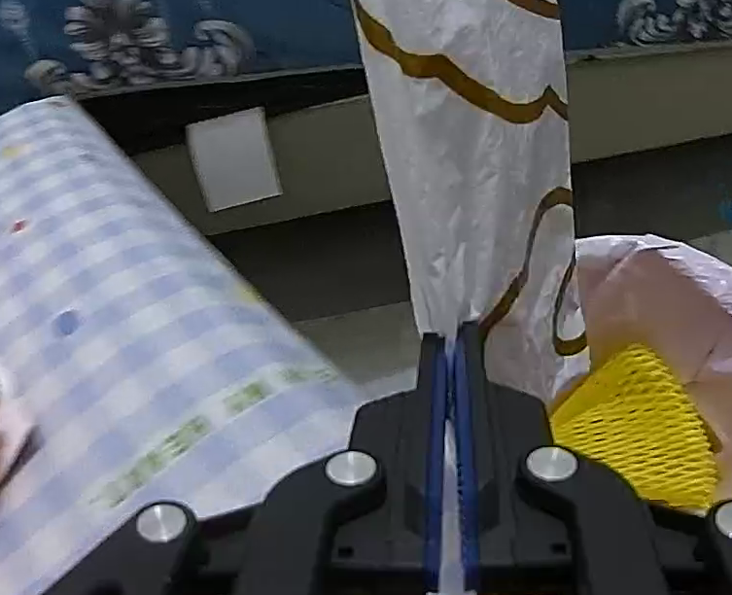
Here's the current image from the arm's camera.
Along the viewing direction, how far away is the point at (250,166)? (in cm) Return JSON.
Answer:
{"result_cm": 60.5}
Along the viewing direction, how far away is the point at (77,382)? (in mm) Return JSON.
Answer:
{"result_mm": 229}
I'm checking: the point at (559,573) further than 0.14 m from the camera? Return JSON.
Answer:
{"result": false}
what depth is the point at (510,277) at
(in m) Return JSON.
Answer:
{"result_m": 0.128}
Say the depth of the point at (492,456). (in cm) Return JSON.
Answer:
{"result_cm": 8.6}
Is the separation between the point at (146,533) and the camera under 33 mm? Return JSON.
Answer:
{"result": false}
